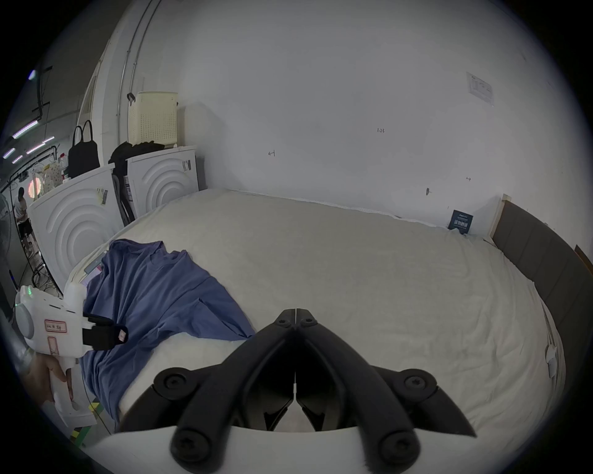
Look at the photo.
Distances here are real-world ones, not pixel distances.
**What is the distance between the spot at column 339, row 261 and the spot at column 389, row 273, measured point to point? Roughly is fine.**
149 millimeters

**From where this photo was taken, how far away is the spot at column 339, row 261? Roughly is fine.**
484 millimeters

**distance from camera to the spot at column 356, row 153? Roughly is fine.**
881 millimeters

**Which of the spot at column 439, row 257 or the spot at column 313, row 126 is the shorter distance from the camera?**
the spot at column 439, row 257

